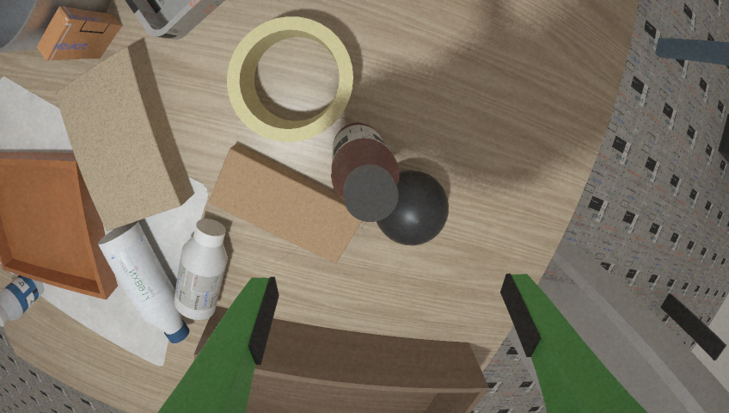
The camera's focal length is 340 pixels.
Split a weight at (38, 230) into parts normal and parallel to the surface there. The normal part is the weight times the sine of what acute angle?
90 deg.
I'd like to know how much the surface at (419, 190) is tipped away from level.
48 deg.
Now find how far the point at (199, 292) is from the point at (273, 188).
12.9 centimetres.
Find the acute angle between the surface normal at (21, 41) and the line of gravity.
90 deg.
